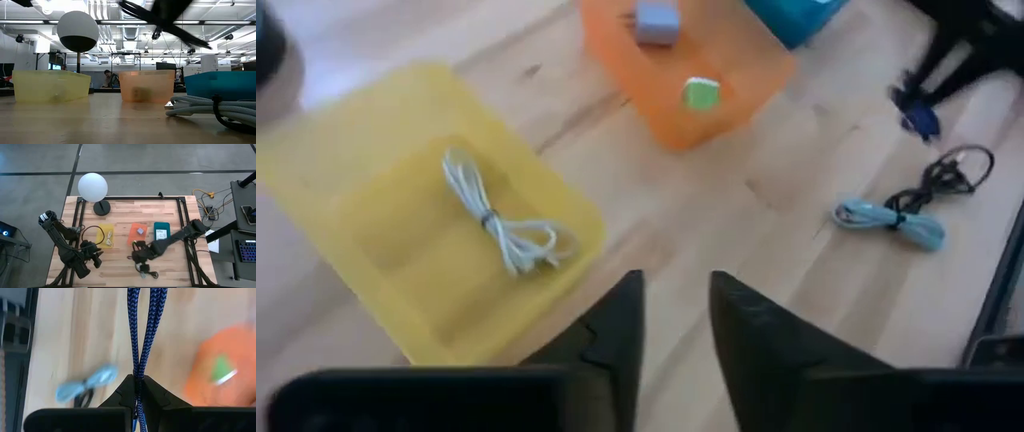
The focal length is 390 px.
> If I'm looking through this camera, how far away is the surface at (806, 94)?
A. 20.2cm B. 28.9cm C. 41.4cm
C
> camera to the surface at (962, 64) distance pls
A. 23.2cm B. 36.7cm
A
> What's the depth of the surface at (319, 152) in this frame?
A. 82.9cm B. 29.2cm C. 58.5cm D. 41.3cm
B
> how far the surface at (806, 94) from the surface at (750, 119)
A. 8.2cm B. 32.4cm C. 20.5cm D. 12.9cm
A
